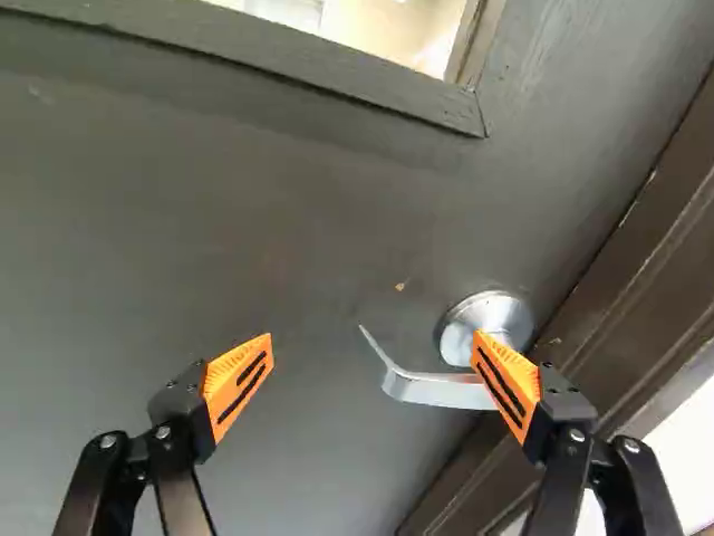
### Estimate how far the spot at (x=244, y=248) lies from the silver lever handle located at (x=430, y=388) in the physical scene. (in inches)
About 5.9 inches

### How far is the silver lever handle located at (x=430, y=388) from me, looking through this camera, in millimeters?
About 168 millimeters

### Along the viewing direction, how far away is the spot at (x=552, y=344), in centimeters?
About 23.6 centimeters

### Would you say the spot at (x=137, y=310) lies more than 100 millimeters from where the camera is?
Yes

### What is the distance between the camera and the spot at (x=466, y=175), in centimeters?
About 17.1 centimeters

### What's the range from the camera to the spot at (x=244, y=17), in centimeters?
About 11.8 centimeters

